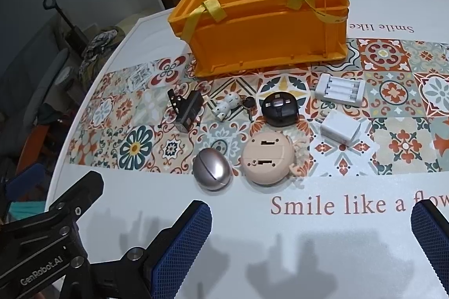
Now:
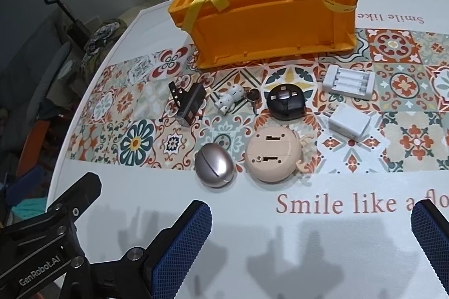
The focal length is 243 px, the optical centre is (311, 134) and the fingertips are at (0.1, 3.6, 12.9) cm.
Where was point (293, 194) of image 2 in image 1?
[286, 196]
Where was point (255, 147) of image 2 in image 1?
[251, 151]
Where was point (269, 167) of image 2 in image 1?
[263, 170]
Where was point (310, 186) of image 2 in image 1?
[303, 188]
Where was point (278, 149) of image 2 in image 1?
[272, 153]
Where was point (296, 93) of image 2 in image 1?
[289, 100]
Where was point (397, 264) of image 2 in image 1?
[388, 263]
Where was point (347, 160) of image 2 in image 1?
[338, 164]
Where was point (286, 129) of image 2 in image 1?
[280, 135]
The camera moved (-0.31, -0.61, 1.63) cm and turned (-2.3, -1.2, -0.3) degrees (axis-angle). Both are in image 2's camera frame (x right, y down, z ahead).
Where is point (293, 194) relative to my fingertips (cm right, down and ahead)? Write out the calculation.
Match in image 1: (286, 196)
Lens distortion: small
Without the rotation = (286, 196) rotated by (2.3, 1.2, 0.3) degrees = (291, 185)
Parallax in y = 185 - 194 = -9 px, too small to triangulate
Estimated depth ~ 29.2 cm
Right of the camera ~ -2.2 cm
Down from the camera ~ 7.4 cm
Offset = (right, down, depth) - fingertips = (-2.2, 7.4, 29.2) - (0.1, 3.6, 12.9) = (-2.3, 3.8, 16.3) cm
Between the fingers? no
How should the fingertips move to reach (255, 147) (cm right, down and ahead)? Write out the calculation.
Match in image 1: (251, 151)
Lens distortion: small
Without the rotation = (251, 151) rotated by (2.3, 1.2, 0.3) degrees = (256, 141)
Parallax in y = 141 - 147 = -6 px, too small to triangulate
Estimated depth ~ 28.9 cm
Right of the camera = (x - centre x) * depth / focal length = (255 - 311) * 28.9 / 243 = -6.7 cm
Down from the camera = (y - centre y) * depth / focal length = (147 - 134) * 28.9 / 243 = 1.5 cm
Offset = (right, down, depth) - fingertips = (-6.7, 1.5, 28.9) - (0.1, 3.6, 12.9) = (-6.8, -2.1, 16.0) cm
Between the fingers? no
